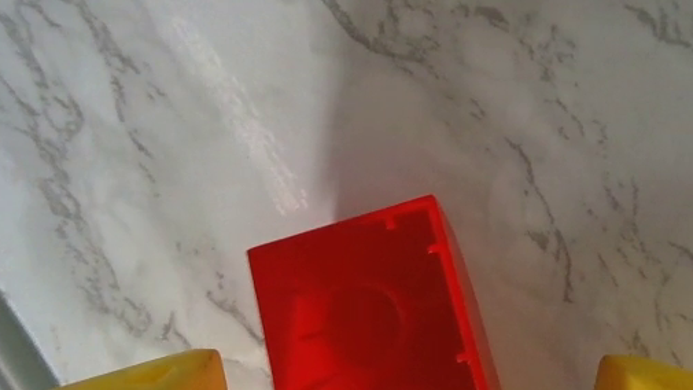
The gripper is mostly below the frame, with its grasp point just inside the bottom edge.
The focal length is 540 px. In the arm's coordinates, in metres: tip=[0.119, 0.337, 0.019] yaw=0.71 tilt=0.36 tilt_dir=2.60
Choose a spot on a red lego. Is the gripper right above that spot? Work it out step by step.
Red lego: at (368, 346)
Where the gripper would land: (410, 380)
Offset right in the picture ≈ -0.004 m
Offset up in the picture ≈ 0.012 m
Picture right, in the arm's axes = (cos(yaw), sin(yaw)) = (cos(0.71), sin(0.71)) = (0.758, 0.652)
Picture up, in the arm's axes = (-sin(yaw), cos(yaw)) = (-0.652, 0.758)
Move = offset right · picture right + offset up · picture up = -0.004 · (0.758, 0.652) + 0.012 · (-0.652, 0.758) = (-0.011, 0.006) m
Goal = tip + move = (0.119, 0.337) + (-0.011, 0.006) = (0.108, 0.343) m
Length of the move = √((-0.011)² + 0.006²) = 0.013 m
Lined up (within 0.02 m)? 0.013 < 0.02, so yes
